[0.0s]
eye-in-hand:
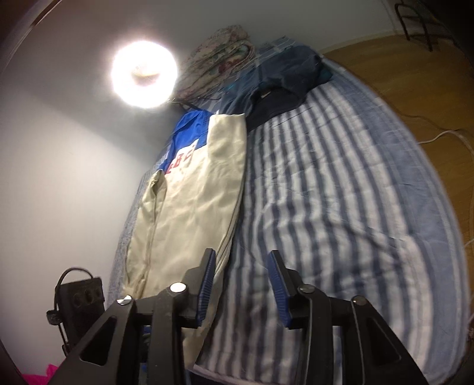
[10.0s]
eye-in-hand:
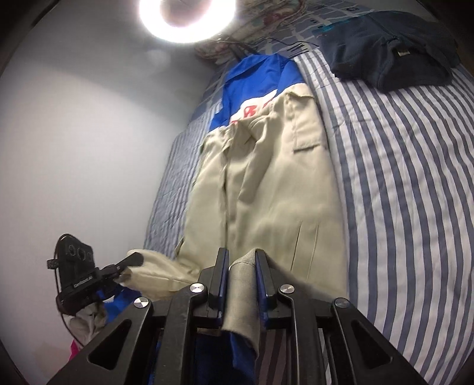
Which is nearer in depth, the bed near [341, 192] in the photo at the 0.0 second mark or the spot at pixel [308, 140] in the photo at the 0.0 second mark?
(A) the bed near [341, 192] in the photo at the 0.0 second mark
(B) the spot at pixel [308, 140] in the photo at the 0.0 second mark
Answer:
A
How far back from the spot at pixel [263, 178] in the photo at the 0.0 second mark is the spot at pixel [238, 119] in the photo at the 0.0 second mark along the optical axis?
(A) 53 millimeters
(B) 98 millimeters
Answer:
B
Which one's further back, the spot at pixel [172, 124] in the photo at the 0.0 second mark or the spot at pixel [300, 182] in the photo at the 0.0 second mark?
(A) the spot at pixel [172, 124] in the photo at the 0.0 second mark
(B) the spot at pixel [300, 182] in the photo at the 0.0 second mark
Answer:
A
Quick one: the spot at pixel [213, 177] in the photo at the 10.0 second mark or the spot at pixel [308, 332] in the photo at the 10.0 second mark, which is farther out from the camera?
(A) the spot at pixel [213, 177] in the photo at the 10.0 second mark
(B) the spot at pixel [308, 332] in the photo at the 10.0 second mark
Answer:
A
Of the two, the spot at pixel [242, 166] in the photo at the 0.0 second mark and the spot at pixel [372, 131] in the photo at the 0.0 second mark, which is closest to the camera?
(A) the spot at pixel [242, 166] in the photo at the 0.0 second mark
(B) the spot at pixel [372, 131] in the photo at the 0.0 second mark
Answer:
B
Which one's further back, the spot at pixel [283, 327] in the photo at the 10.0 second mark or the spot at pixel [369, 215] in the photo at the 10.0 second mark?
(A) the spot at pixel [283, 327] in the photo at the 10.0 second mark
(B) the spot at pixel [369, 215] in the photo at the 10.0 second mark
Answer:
B
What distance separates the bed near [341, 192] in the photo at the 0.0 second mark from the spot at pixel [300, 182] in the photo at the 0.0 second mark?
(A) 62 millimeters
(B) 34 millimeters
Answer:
A
